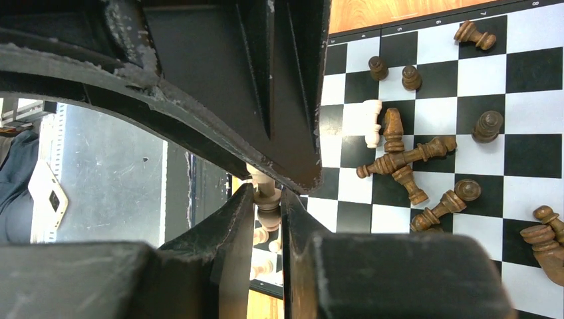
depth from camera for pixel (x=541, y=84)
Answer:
20.7 centimeters.
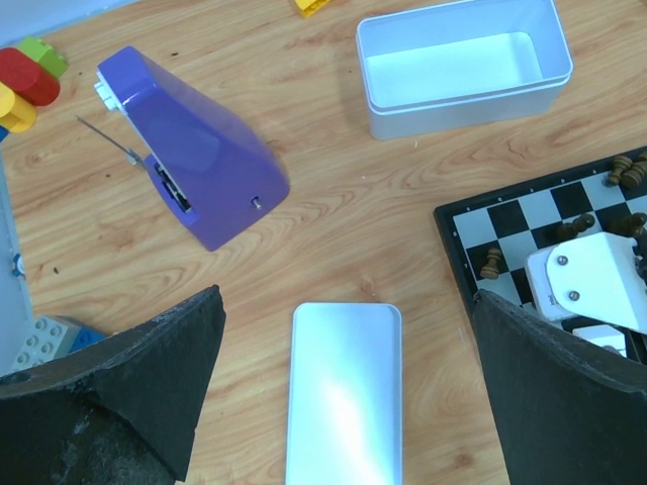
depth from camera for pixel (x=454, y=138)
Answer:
44.2 centimeters.
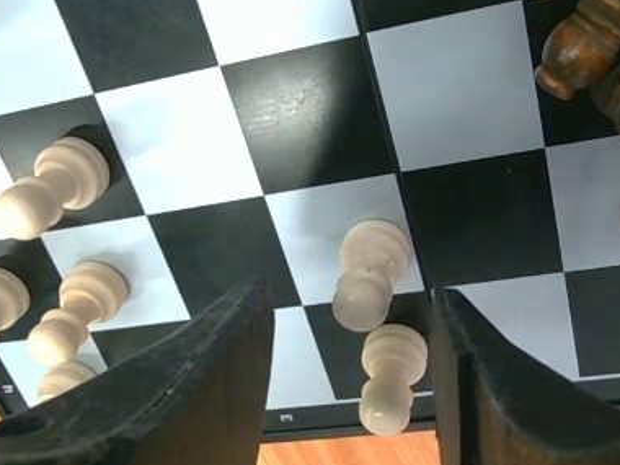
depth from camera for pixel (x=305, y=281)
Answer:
17.5 centimeters.
